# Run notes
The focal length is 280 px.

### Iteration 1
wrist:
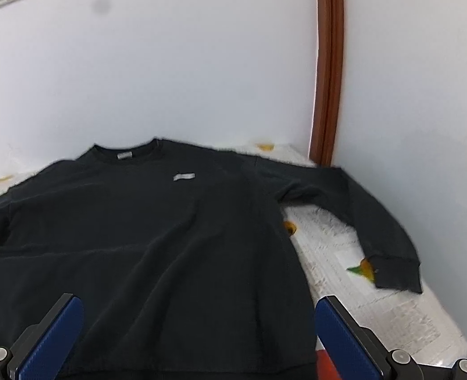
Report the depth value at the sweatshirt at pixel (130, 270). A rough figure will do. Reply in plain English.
Roughly 317 millimetres from the viewpoint.
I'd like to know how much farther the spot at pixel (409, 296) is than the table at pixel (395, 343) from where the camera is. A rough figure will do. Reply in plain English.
62 millimetres more distance.
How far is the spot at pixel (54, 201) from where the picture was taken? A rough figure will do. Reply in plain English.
435 millimetres or so.

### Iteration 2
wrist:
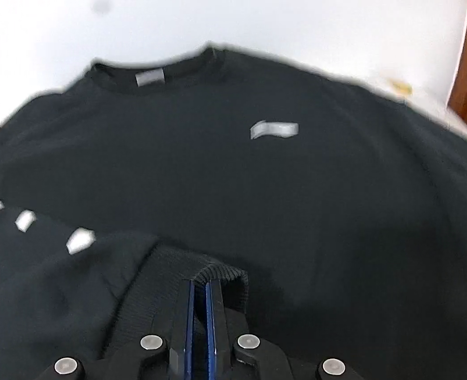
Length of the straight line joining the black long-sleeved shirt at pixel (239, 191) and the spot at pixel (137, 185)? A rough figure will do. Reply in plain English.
Roughly 70 millimetres in a straight line.
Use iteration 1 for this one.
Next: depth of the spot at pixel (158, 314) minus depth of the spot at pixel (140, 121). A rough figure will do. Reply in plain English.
My estimate is -377 millimetres.
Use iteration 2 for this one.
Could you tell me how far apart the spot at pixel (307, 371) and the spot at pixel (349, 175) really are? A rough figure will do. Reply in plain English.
It comes to 157 millimetres.
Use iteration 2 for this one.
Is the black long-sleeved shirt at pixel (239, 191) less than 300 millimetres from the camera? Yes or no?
yes
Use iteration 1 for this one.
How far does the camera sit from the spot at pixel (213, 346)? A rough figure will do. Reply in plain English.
Its depth is about 244 millimetres.
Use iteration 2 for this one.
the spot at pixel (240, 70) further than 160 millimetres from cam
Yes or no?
yes
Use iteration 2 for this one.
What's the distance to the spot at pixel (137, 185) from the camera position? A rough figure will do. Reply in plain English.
I'd say 184 millimetres.
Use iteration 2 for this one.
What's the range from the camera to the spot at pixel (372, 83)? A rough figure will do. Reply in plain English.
Estimated at 360 millimetres.
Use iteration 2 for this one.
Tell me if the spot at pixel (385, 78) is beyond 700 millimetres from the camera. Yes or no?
no
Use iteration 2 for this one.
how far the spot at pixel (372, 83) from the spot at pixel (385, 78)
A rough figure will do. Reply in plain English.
50 millimetres
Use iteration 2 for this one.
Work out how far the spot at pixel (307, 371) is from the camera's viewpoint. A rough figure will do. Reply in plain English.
I'd estimate 64 millimetres.
